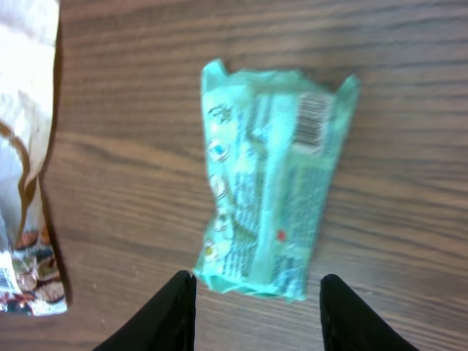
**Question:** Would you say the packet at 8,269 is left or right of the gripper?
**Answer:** left

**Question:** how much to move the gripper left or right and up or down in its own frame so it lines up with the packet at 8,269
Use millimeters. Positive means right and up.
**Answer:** -178, -78

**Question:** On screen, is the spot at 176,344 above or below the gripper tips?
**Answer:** below

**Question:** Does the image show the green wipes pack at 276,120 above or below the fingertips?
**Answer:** above

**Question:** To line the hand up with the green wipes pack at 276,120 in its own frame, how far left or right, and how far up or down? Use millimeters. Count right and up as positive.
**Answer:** 4, 33

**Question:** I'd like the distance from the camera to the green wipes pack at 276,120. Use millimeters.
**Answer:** 147

